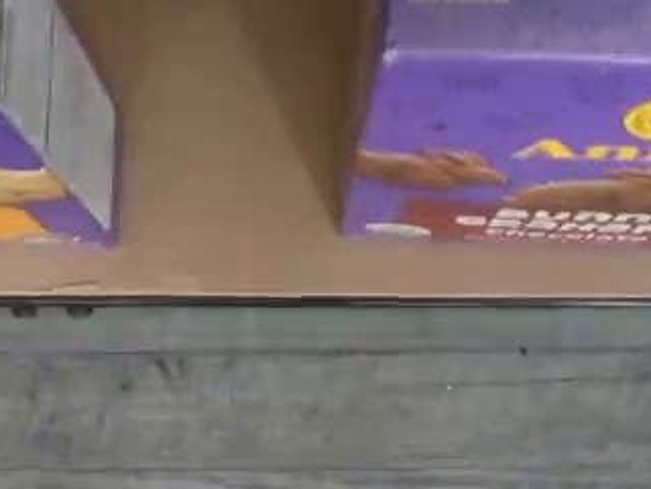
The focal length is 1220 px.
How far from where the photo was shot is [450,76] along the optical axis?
24.0 cm

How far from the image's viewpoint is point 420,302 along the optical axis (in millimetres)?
437

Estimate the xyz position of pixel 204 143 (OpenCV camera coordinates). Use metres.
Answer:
(-0.042, -0.035, 0.428)

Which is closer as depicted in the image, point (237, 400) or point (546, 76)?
point (546, 76)

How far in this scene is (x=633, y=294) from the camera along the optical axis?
42.7cm

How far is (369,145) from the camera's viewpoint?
293mm

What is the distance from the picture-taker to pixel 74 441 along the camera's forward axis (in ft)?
1.571

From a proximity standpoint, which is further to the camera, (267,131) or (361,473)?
(361,473)

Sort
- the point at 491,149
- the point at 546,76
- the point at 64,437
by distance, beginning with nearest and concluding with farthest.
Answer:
the point at 546,76, the point at 491,149, the point at 64,437

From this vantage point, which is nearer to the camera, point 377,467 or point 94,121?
point 94,121

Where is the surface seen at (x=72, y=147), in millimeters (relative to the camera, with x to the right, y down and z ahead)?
(-69, -26, 333)

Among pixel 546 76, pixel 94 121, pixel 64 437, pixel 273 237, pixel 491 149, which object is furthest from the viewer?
pixel 64 437

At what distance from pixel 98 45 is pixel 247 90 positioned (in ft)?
0.177

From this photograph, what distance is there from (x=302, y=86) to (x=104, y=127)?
7.6 centimetres

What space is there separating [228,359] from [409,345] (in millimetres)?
73

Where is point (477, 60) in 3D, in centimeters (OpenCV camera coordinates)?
(2.8, -3.3, 23.1)

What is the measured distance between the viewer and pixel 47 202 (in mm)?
336

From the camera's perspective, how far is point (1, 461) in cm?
47.7

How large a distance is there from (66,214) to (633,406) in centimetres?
24.7

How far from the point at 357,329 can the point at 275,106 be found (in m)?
0.105

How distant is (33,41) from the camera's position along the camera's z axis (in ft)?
0.929

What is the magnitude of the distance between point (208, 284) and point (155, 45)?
85 millimetres

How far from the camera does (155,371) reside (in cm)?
48.4
